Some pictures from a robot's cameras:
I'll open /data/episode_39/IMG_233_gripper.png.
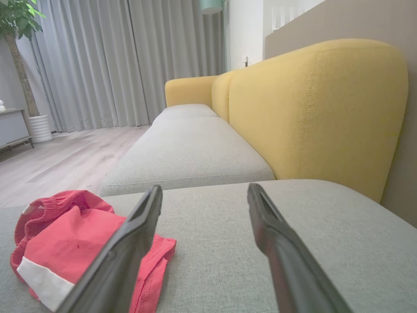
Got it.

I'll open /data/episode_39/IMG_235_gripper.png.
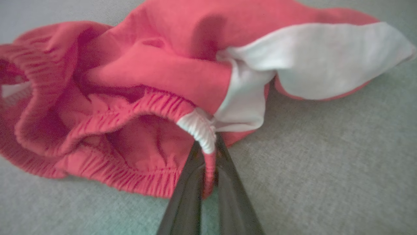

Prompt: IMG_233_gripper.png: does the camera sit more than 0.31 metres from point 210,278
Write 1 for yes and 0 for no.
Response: 0

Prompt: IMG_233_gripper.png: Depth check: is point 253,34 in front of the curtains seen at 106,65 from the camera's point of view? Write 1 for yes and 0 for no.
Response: 1

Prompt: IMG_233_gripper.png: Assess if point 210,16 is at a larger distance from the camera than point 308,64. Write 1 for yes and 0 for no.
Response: 1

